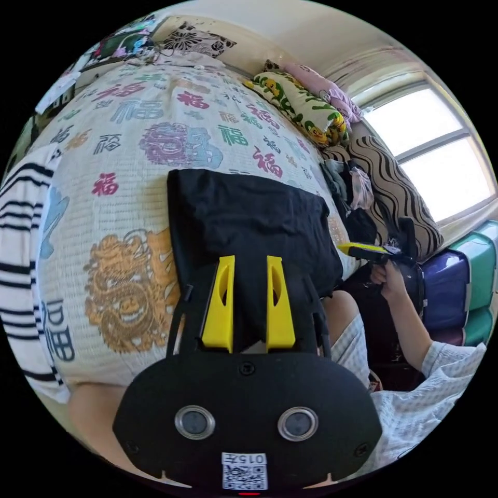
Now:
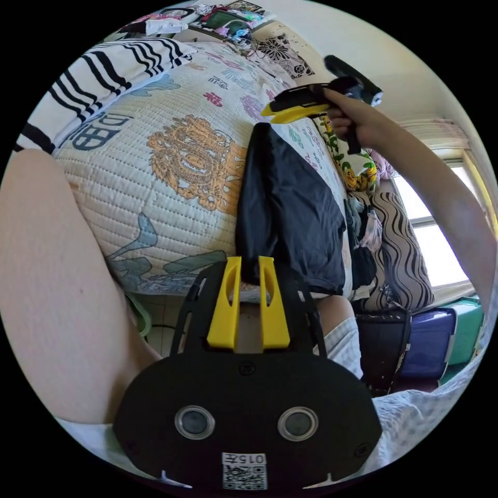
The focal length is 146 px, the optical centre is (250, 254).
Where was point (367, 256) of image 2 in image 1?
[362, 219]
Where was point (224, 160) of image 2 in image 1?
[152, 273]
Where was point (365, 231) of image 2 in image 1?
[352, 192]
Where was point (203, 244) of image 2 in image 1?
hidden
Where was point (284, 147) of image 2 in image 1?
[211, 187]
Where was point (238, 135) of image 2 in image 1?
[152, 215]
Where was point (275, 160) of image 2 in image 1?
[204, 222]
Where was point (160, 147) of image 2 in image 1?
[99, 316]
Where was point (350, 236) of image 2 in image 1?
[338, 204]
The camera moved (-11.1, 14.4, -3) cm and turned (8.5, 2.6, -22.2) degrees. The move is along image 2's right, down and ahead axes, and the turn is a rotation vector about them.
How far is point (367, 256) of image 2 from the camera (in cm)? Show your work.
Match in image 1: (362, 219)
Lens distortion: too large to triangulate
Depth ≈ 76.6 cm
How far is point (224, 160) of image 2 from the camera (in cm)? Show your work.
Match in image 1: (152, 273)
Lens distortion: too large to triangulate
Depth ≈ 20.0 cm
